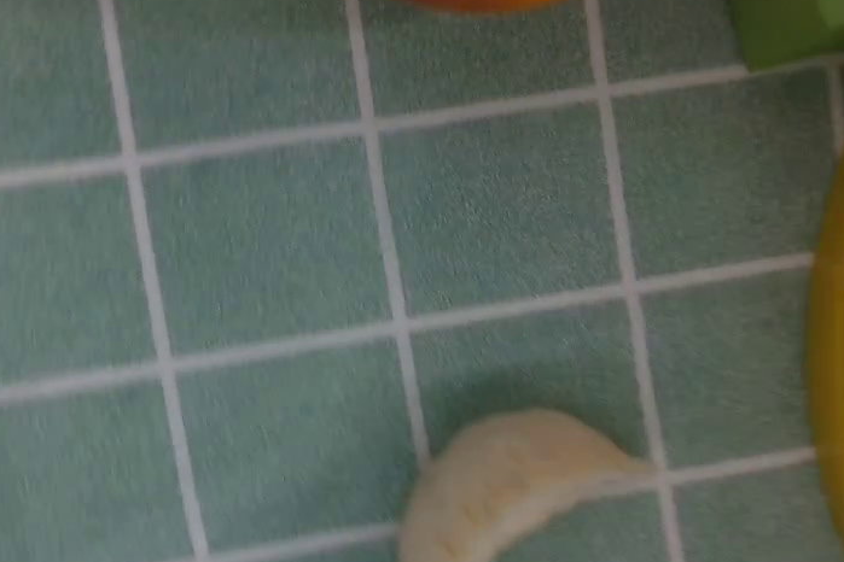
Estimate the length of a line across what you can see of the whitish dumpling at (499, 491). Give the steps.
True size ~ 4.9 cm
Opposite edges: (397, 560), (594, 429)
Apparent size = sqrt((594 - 397)**2 + (560 - 429)**2) = 237 px
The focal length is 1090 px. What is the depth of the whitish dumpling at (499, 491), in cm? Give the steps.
Depth = focal length * true size / apparent size = 1090 * 4.9 / 237 = 22.5 cm
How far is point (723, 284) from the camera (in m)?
0.231
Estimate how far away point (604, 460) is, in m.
0.222
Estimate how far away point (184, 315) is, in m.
0.222
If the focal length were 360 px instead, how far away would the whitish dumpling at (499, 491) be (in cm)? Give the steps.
Depth = focal length * true size / apparent size = 360 * 4.9 / 237 = 7.4 cm
